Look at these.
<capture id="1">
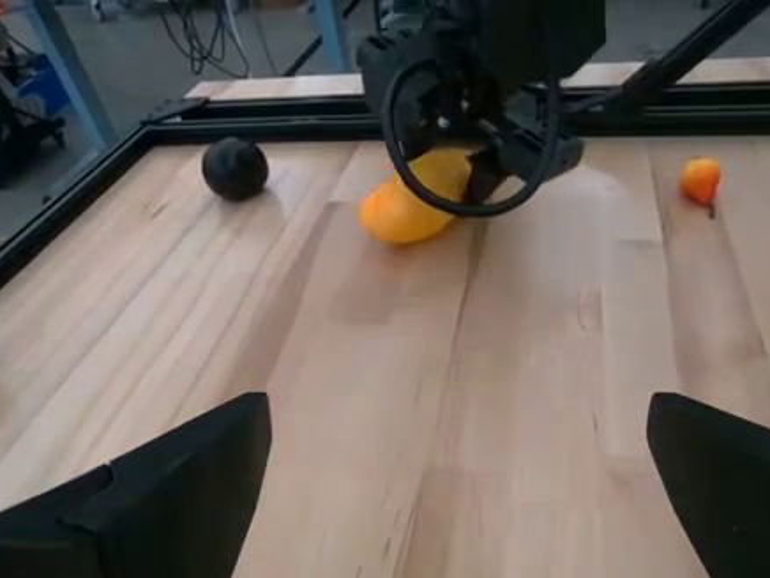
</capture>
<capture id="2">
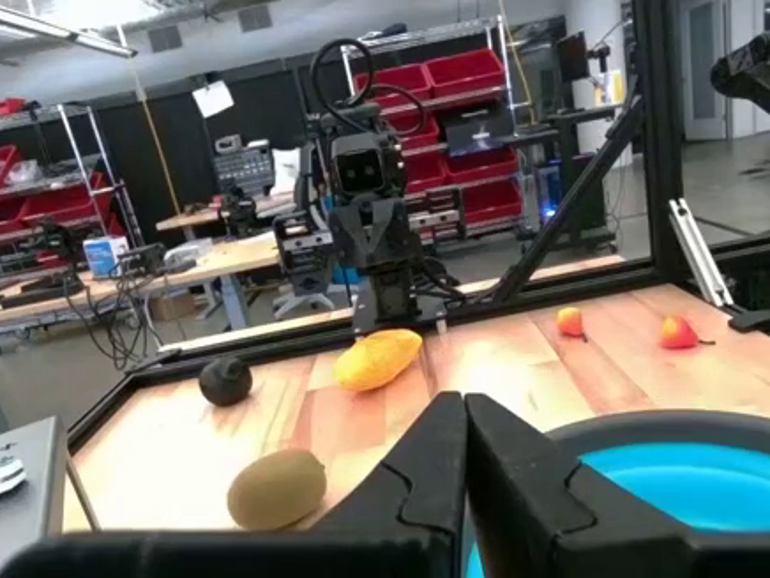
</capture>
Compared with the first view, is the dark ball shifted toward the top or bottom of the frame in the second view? Bottom
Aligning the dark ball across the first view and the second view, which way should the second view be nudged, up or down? Up
